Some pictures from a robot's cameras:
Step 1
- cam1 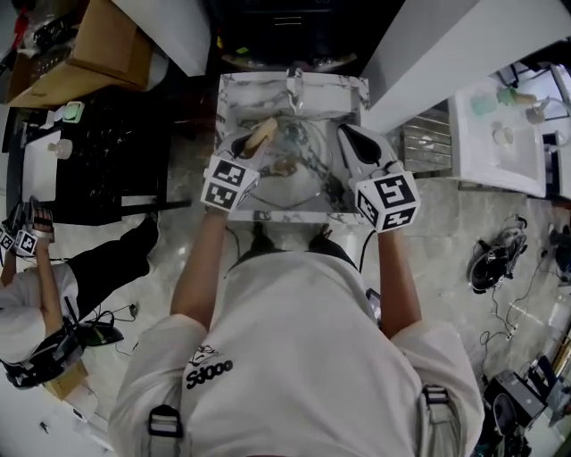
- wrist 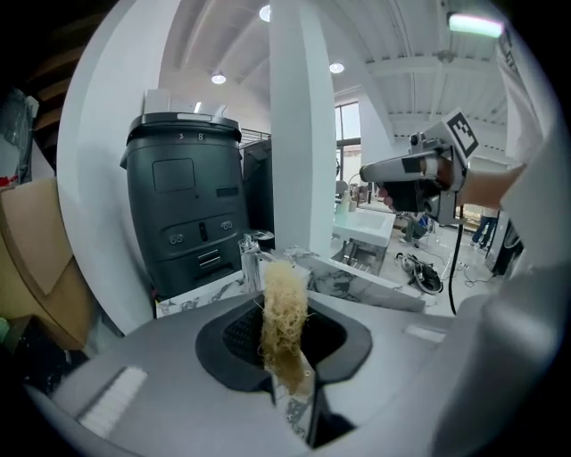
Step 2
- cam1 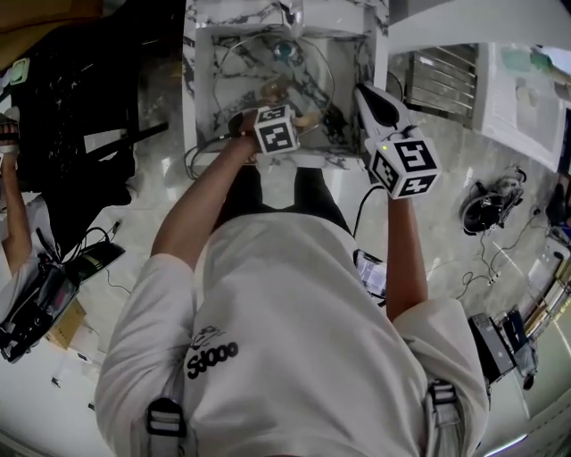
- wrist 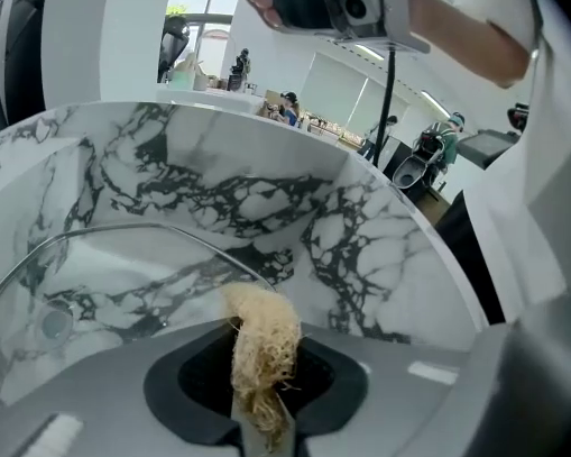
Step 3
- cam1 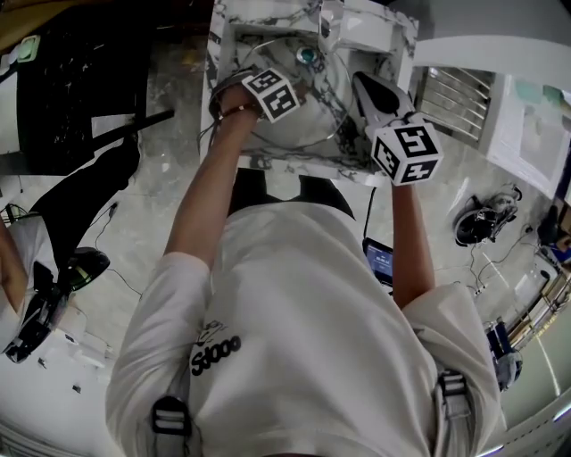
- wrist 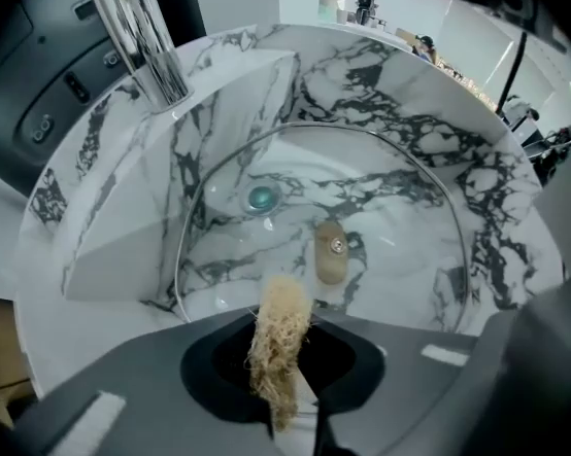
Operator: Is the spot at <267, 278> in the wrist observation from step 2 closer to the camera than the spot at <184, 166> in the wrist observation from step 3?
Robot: No.
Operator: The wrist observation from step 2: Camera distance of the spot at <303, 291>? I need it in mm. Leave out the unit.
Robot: 190
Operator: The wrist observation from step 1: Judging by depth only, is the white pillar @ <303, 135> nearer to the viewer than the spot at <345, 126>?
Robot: Yes.
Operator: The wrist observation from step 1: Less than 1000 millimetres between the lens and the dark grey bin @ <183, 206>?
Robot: Yes.
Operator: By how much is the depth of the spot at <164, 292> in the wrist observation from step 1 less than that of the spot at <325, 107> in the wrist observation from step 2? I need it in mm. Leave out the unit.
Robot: 3504
